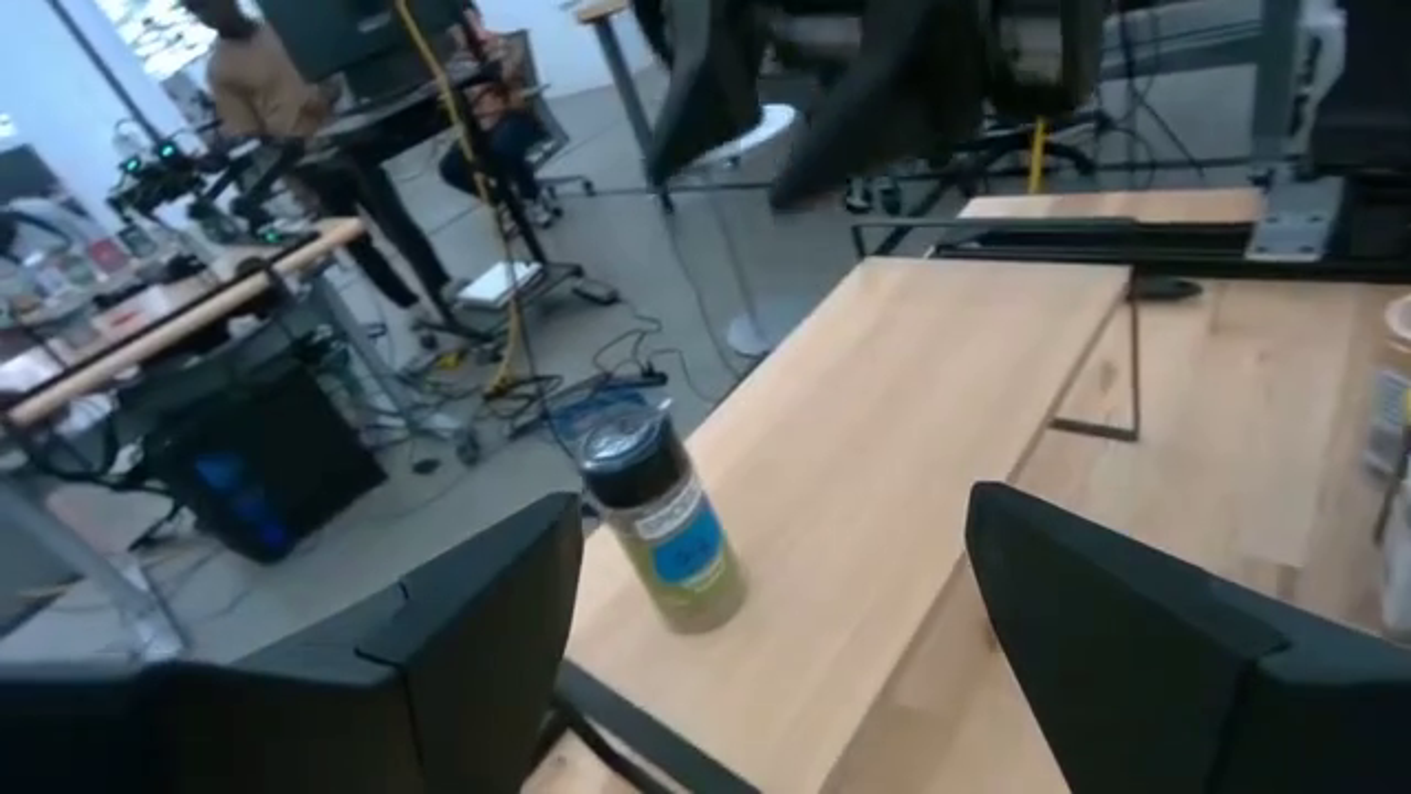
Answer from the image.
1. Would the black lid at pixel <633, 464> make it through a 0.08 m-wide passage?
yes
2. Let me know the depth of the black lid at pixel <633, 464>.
Looks like 0.288 m.
